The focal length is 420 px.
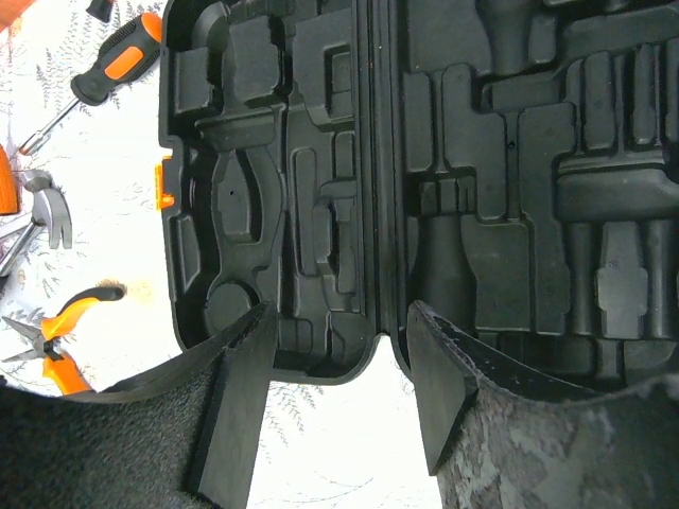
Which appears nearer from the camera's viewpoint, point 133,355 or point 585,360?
point 585,360

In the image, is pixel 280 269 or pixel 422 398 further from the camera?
pixel 280 269

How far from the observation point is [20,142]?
1.271 ft

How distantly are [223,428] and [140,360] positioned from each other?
28.8 centimetres

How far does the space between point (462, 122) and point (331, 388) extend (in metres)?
0.176

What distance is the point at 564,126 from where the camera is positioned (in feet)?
0.615

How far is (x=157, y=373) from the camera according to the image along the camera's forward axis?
83 millimetres

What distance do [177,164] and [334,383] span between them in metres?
0.170

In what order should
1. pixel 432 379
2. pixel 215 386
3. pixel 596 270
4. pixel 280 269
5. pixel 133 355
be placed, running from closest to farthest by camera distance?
pixel 215 386 < pixel 432 379 < pixel 596 270 < pixel 280 269 < pixel 133 355

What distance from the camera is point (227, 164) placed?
0.884 feet

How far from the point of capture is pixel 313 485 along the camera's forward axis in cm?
27.3

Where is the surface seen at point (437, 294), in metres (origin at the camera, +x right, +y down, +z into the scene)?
(0.049, 0.018, 0.217)

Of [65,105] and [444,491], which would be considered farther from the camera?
[65,105]

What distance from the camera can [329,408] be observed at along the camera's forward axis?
0.877ft

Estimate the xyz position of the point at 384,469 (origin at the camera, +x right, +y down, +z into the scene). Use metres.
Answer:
(0.025, 0.129, 0.253)

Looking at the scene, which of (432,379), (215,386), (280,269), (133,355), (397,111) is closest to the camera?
(215,386)

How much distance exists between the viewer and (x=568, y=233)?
0.192m

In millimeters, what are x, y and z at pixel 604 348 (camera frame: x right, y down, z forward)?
(123, 42, 194)

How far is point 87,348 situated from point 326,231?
0.263 meters

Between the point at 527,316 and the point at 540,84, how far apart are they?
0.114 meters

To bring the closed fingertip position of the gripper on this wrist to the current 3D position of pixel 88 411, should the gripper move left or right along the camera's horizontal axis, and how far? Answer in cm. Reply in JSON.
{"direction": "left", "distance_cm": 2.6}

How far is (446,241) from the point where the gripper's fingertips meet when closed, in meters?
0.093

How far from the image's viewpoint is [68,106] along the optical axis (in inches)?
13.91

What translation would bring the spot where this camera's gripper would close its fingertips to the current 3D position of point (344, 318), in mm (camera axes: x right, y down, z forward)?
(1, 17, 98)

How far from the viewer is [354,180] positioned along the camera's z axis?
0.236 metres

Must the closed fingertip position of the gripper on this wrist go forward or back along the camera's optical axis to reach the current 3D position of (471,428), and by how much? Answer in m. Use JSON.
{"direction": "back", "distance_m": 0.075}

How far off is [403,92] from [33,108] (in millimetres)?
361
